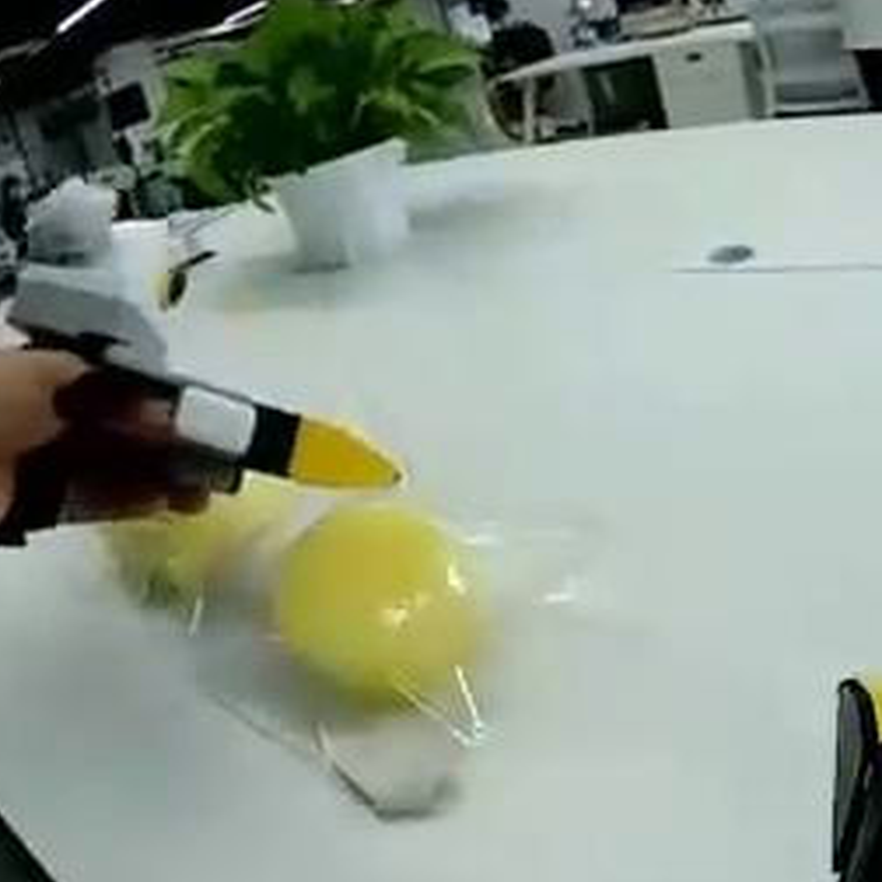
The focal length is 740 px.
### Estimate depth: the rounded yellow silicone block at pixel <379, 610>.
Around 10.4 inches

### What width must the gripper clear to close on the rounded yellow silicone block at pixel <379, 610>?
Around 3.0 inches

